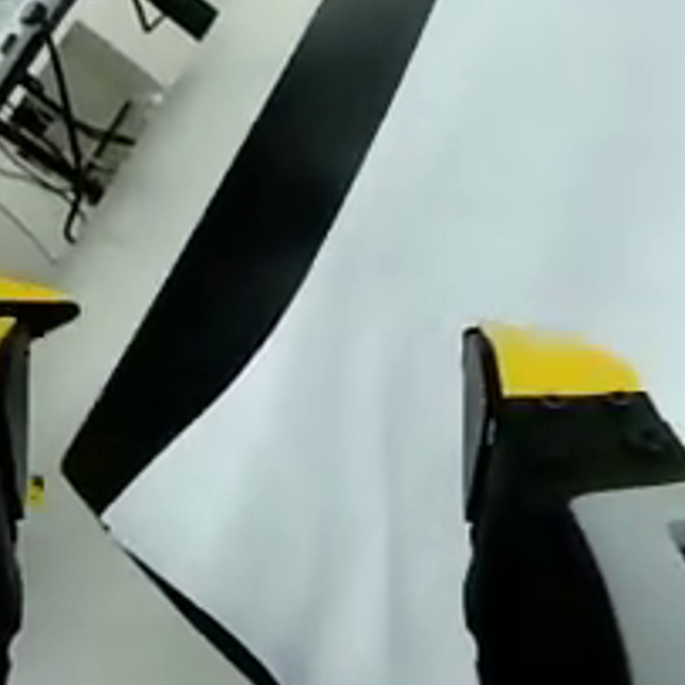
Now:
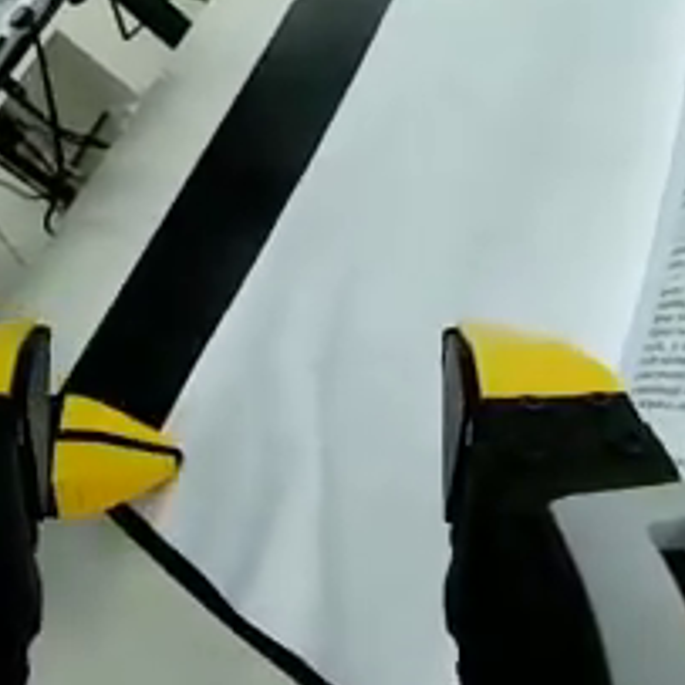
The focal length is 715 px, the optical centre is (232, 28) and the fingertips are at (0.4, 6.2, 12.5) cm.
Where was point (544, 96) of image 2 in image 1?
[635, 98]
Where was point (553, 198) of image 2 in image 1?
[655, 222]
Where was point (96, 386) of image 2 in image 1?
[123, 417]
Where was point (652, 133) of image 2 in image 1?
out of view
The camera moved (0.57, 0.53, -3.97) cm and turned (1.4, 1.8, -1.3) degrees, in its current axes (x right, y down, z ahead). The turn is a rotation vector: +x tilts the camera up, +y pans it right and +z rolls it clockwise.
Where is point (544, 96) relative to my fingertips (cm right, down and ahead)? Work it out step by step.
In image 1: (635, 98)
Lens distortion: too large to triangulate
Estimated depth ≈ 22.9 cm
Right of the camera ≈ 10.8 cm
Down from the camera ≈ 2.3 cm
Offset = (right, down, depth) - fingertips = (10.8, 2.3, 22.9) - (0.4, 6.2, 12.5) = (10.4, -3.9, 10.4) cm
Between the fingers? no
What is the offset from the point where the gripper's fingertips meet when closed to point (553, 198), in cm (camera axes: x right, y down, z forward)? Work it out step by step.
In image 1: (655, 222)
Lens distortion: too large to triangulate
Estimated depth ≈ 19.6 cm
Right of the camera ≈ 9.7 cm
Down from the camera ≈ 5.1 cm
Offset = (right, down, depth) - fingertips = (9.7, 5.1, 19.6) - (0.4, 6.2, 12.5) = (9.3, -1.1, 7.1) cm
Between the fingers? no
